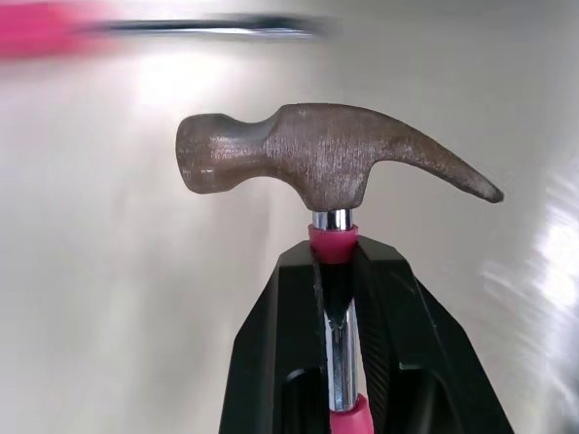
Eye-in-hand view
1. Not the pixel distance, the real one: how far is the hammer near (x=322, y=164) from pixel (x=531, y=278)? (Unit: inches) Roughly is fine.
5 inches
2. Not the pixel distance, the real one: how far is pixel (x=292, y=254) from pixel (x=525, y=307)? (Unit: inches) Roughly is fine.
5 inches
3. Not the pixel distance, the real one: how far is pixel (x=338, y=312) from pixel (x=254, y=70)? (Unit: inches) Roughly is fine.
4 inches
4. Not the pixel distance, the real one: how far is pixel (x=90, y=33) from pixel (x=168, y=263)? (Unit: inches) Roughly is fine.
4 inches
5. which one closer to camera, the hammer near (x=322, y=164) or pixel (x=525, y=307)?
It's the hammer near (x=322, y=164).
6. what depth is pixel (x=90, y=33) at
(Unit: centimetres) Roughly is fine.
Approximately 15 centimetres.
